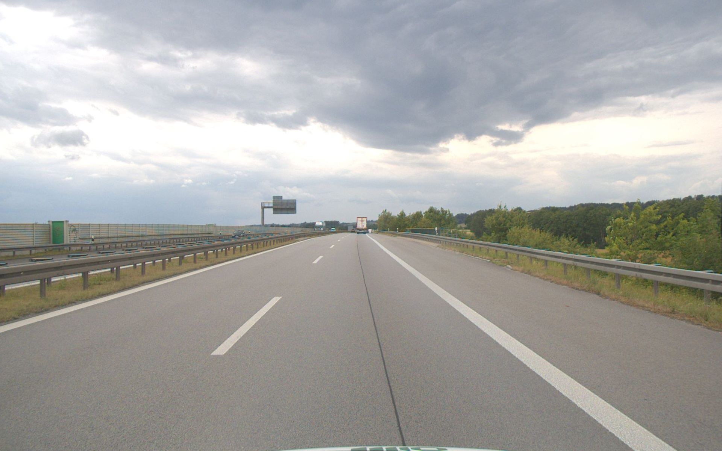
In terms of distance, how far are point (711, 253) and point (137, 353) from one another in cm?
1384

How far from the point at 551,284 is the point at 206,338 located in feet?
35.4

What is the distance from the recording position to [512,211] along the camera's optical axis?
44302mm

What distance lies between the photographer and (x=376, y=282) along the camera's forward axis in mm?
16738

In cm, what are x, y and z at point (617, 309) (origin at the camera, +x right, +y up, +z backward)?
(470, -157, -1137)

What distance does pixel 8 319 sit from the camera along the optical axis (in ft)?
32.1

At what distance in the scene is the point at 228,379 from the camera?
239 inches

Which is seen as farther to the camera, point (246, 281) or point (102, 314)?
point (246, 281)

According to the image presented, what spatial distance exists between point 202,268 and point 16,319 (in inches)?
466

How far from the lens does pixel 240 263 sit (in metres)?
24.8

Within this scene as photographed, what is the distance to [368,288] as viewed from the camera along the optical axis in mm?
15130

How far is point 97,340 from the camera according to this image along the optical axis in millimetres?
8187

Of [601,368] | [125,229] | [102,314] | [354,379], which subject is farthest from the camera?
[125,229]

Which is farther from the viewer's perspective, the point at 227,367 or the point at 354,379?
the point at 227,367

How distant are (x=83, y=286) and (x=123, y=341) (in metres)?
8.22

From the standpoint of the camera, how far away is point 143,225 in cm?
6506

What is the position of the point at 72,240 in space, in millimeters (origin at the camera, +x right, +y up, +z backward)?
(-23666, -1430, -48726)

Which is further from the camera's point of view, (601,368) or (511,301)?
(511,301)

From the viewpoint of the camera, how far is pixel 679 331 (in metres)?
9.01

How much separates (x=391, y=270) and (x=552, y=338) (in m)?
12.9

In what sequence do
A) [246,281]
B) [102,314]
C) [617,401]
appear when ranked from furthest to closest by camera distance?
1. [246,281]
2. [102,314]
3. [617,401]

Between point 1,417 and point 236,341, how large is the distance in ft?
11.2

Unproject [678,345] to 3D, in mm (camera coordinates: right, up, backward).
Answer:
(4038, -1537, -7879)
